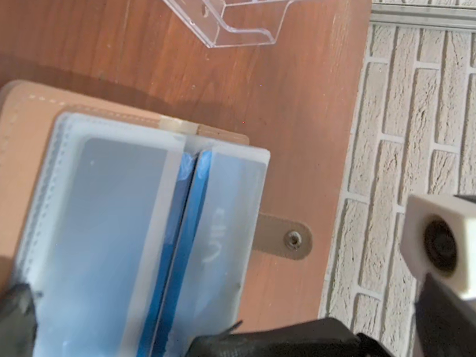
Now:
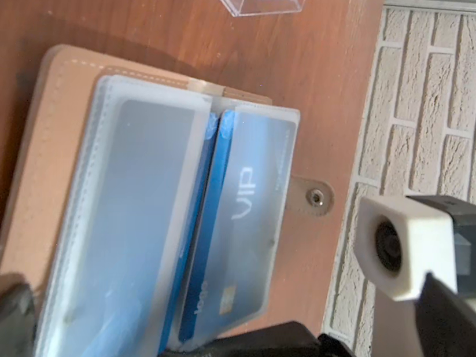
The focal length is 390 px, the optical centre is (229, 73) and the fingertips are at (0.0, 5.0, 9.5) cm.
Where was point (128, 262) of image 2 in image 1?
[89, 308]
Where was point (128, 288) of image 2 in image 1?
[89, 337]
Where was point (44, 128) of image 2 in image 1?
out of view
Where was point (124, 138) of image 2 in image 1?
[86, 177]
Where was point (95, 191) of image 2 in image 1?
[50, 233]
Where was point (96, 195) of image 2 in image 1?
[52, 237]
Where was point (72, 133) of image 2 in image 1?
[27, 171]
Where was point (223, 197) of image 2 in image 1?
[196, 239]
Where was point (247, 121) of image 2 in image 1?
[221, 162]
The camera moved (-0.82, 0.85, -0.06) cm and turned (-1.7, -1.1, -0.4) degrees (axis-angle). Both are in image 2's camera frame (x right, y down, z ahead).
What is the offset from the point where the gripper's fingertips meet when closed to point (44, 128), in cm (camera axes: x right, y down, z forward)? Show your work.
Match in image 1: out of view, so can't triangulate
Estimated depth ≈ 9.3 cm
Right of the camera = (x - centre x) * depth / focal length = (44 - 229) * 9.3 / 390 = -4.4 cm
Down from the camera = (y - centre y) * depth / focal length = (128 - 73) * 9.3 / 390 = 1.3 cm
Offset = (right, down, depth) - fingertips = (-4.4, 1.3, 9.3) - (0.0, 5.0, 9.5) = (-4.4, -3.7, -0.2) cm
Between the fingers? no
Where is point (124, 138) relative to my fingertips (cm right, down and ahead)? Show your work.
Match in image 1: (86, 177)
Lens distortion: small, but non-square pixels can throw off triangulation
Estimated depth ≈ 11.1 cm
Right of the camera ≈ -3.0 cm
Down from the camera ≈ 1.7 cm
Offset = (right, down, depth) - fingertips = (-3.0, 1.7, 11.1) - (0.0, 5.0, 9.5) = (-3.0, -3.3, 1.6) cm
Between the fingers? no
